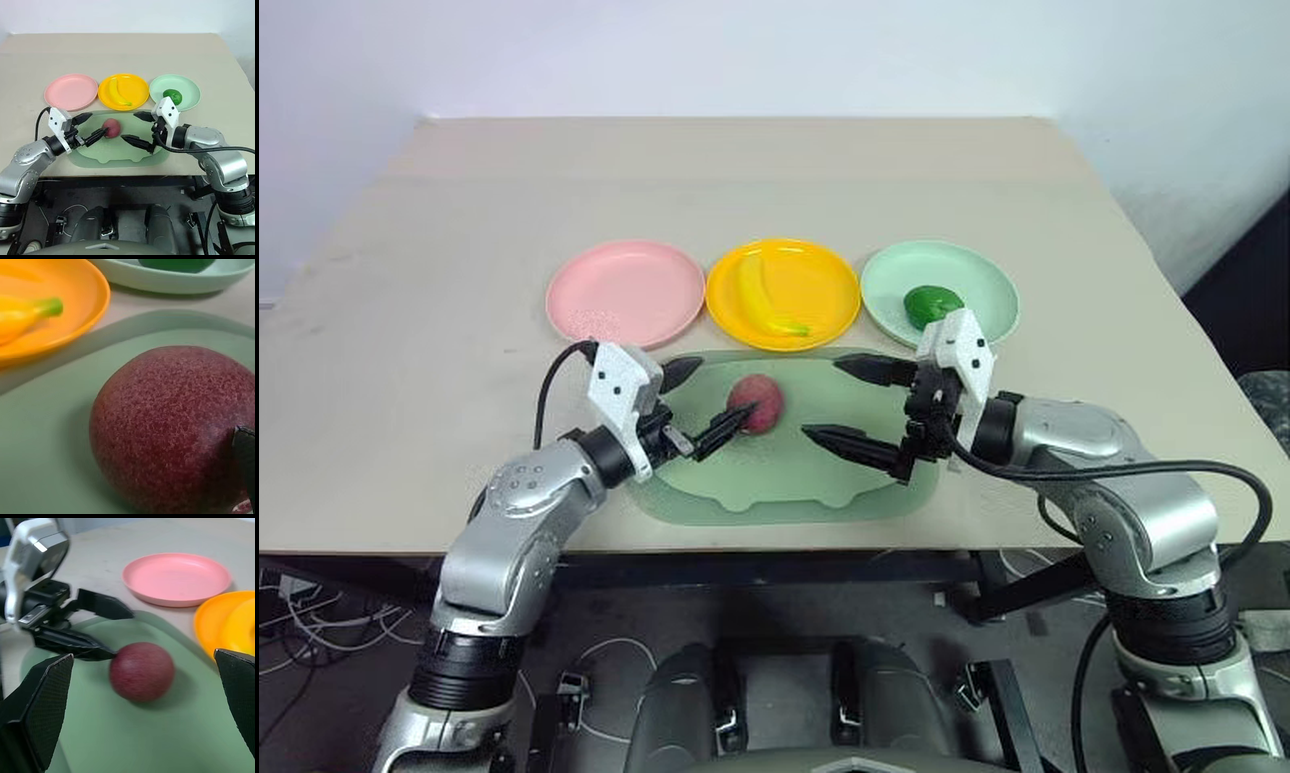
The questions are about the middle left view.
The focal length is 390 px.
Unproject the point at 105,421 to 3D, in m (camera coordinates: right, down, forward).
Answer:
(-0.008, 0.012, 0.131)

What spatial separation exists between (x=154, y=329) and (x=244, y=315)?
0.303ft

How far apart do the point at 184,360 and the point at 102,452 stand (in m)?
0.041

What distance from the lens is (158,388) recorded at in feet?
0.413

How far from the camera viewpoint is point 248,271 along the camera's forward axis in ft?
1.132

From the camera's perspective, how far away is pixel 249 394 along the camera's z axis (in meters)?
0.126

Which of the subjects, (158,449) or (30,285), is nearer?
(158,449)

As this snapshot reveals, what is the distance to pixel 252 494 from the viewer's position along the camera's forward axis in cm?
9.8

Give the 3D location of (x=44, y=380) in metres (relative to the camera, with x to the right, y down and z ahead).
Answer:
(-0.044, -0.003, 0.201)

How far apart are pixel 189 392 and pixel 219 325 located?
184mm

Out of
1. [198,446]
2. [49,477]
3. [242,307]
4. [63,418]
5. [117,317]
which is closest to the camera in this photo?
[198,446]

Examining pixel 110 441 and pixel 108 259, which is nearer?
pixel 110 441

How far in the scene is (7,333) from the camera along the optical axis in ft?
0.704

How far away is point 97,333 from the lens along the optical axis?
252mm

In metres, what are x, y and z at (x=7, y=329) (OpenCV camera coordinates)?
(-0.067, -0.032, 0.213)

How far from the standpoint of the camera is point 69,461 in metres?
0.157

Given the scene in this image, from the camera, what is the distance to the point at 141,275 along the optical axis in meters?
0.308

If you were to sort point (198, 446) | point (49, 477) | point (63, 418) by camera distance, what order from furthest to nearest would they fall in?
1. point (63, 418)
2. point (49, 477)
3. point (198, 446)

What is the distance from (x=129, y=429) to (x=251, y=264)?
11.39 inches

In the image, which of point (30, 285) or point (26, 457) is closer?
point (26, 457)

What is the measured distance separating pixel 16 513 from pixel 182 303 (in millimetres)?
236

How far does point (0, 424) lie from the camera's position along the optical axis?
0.169m
